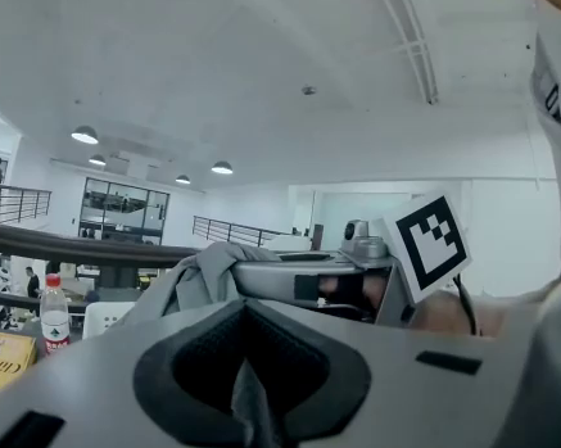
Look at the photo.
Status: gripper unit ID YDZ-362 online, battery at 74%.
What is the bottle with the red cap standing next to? A yellow box.
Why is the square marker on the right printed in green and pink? It isn't; it's black and white.
Let me know the depth of the spot at (212, 41). [metres] No need to be exact. Estimated at 1.8 meters.
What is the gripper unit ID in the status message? YDZ-362
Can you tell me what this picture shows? A wide, tilted view of a bright white indoor space with hanging lamps and railings, with a grey cloth, a drink bottle and a black-and-white square marker in the foreground.
Please tell me the depth of the spot at (250, 194) as seen from the camera. [metres] No need to be exact. 5.3 meters.
I need to know which of the spot at (89, 200) and the garment at (191, 284) is farther from the camera. The spot at (89, 200) is more distant.
